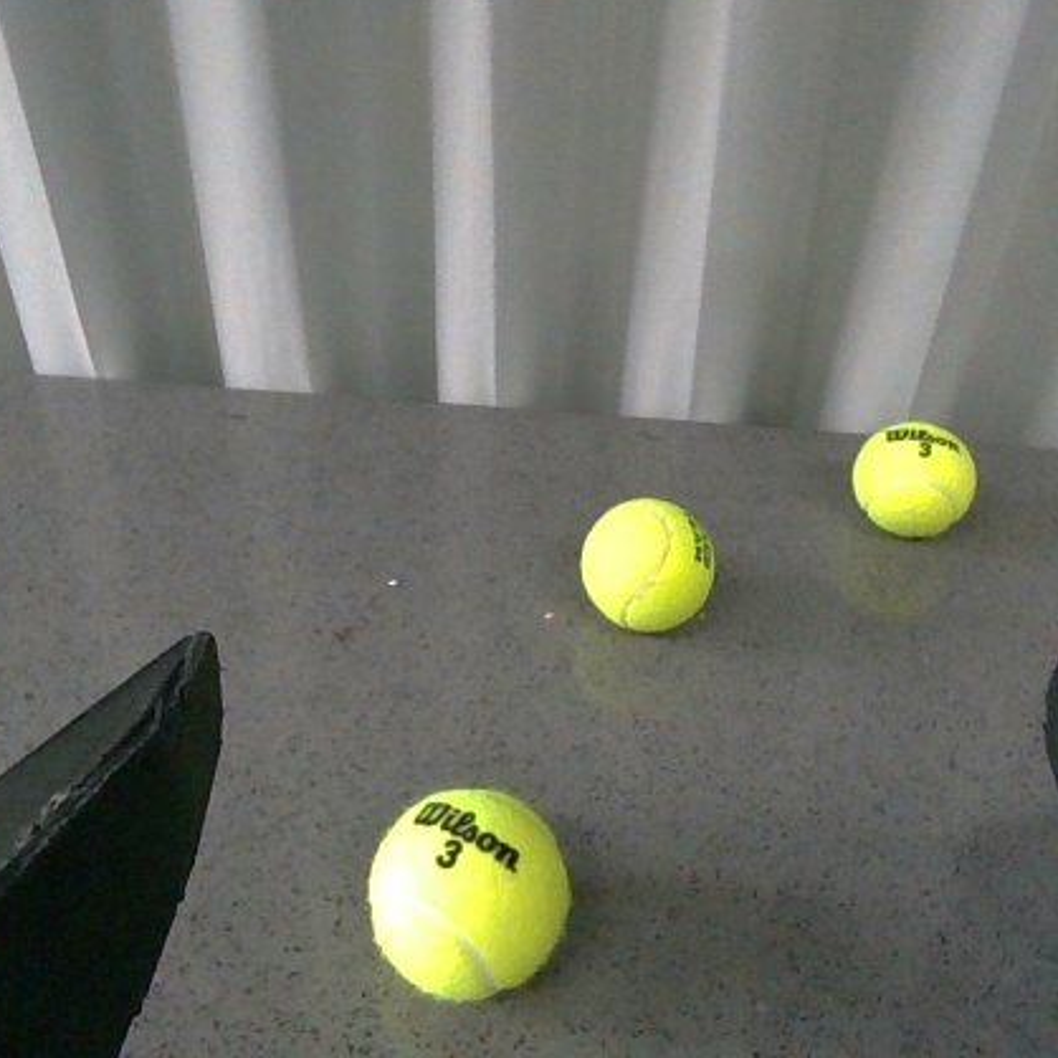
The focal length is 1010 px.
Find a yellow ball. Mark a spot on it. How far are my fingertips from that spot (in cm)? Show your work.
Where the fingertips would meet: pixel (621, 678), depth ~ 10.2 cm
Yellow ball: pixel (469, 874), depth ~ 32.2 cm
Ahead = object depth - fingertip depth = 32.2 - 10.2 = 22.0 cm
Right of the fingertips ~ -2.9 cm
Down from the fingertips ~ 11.0 cm
Distance = sqrt(ahead**2 + right**2 + down**2) = sqrt(22.0**2 + (-2.9)**2 + 11.0**2) = 24.8 cm
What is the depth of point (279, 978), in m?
0.35
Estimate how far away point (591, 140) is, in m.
0.63
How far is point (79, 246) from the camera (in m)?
0.67
